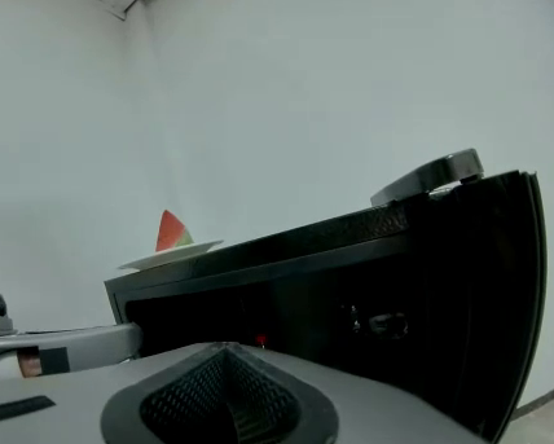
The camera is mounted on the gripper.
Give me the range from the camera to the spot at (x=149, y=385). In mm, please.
46 millimeters

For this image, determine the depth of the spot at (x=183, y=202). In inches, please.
24.3 inches

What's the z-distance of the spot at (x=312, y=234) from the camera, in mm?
136 millimeters

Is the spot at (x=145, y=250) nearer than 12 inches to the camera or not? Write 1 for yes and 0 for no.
0

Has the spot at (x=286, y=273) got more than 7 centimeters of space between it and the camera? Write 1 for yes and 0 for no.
1

